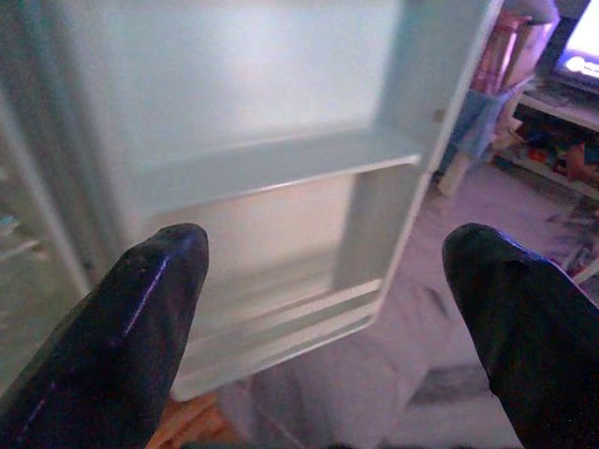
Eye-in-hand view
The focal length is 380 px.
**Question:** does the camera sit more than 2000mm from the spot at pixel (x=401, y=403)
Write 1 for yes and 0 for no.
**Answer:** 0

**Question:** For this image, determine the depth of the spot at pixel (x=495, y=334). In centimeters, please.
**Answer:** It's about 7.8cm away.

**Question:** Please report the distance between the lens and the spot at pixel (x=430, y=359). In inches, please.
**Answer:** It's roughly 39.5in from the lens.

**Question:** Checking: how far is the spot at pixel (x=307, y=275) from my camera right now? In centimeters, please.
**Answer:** I'd estimate 58.4cm.

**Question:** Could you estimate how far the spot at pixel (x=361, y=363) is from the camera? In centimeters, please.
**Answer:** Estimated at 95.8cm.

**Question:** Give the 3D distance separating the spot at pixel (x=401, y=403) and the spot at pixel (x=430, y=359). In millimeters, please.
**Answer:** 160mm or so.

